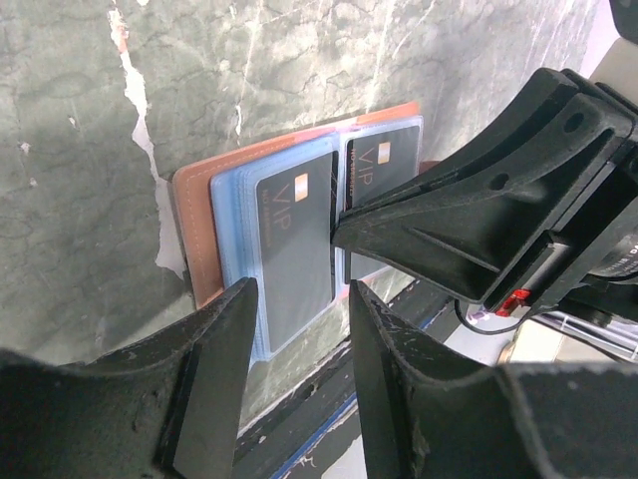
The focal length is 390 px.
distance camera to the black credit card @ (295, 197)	16.5 centimeters
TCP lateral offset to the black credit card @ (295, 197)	Left by 1.1 centimeters
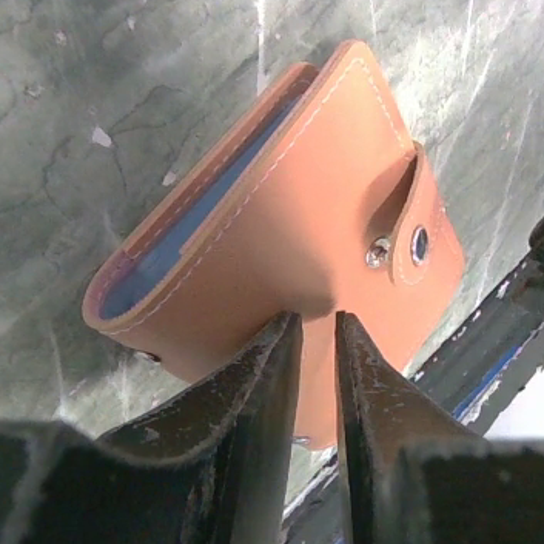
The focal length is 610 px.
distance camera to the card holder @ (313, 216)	13.4 centimeters
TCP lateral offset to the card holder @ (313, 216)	Left by 0.7 centimeters
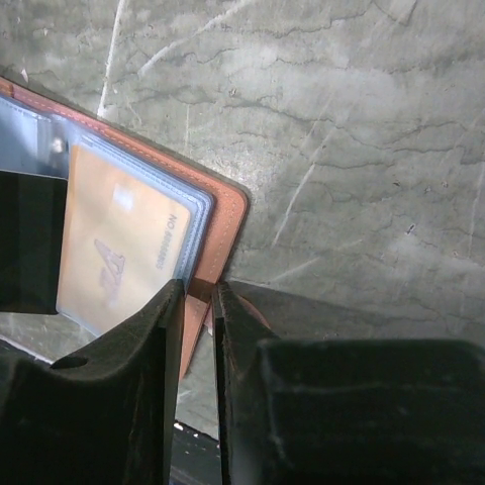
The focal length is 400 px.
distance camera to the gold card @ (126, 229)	14.9 centimeters
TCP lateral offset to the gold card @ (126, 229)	Left by 3.0 centimeters
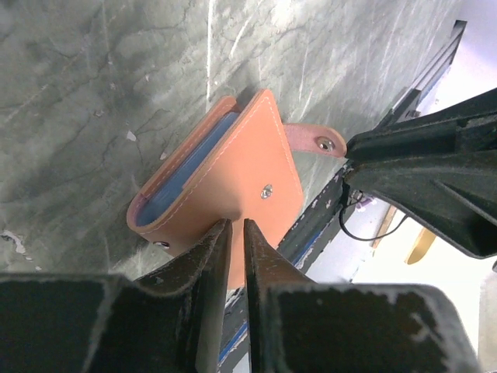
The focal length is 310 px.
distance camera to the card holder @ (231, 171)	13.2 centimeters
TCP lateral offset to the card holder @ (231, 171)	Left by 0.8 centimeters
